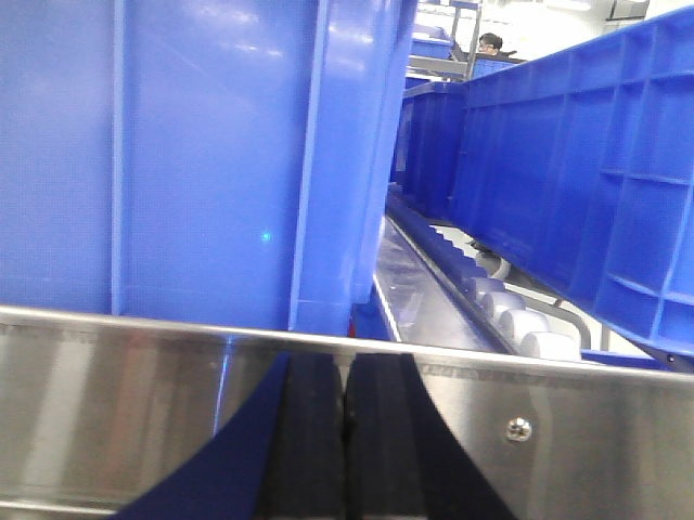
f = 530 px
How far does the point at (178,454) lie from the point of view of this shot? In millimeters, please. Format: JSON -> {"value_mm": 198}
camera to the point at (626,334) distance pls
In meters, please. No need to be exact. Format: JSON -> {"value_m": 0.27}
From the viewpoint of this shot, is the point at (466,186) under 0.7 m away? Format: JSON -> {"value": true}
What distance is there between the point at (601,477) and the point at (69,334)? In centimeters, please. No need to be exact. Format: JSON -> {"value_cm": 20}
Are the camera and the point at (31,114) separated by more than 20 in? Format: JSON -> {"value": false}
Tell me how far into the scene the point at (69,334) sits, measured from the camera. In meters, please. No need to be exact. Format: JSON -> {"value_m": 0.18}
